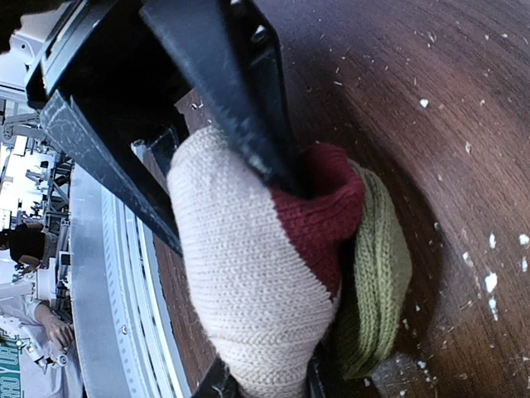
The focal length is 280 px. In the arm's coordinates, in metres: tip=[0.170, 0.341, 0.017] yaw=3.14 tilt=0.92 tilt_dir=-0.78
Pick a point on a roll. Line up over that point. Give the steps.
Roll: pixel (248, 274)
Spot straight below the gripper: (300, 338)
Error right in the image ~ 0.019 m (as if seen from straight overhead; perspective puts the point's pixel left of the landing spot)
Error up in the image ~ 0.031 m
Image right, in the arm's axes = (cos(yaw), sin(yaw)) = (cos(3.14), sin(3.14)) = (-1.000, 0.002)
Image up, in the arm's axes = (-sin(yaw), cos(yaw)) = (-0.002, -1.000)
Move = error right * image right + error up * image up = 0.019 * (-1.000, 0.002) + 0.031 * (-0.002, -1.000) = (-0.019, -0.031) m
Goal = tip + move = (0.170, 0.341) + (-0.019, -0.031) = (0.151, 0.310) m
Length of the move = sqrt((-0.019)**2 + (-0.031)**2) = 0.036 m
Already lined up (within 0.02 m)? 0.036 >= 0.02, so no
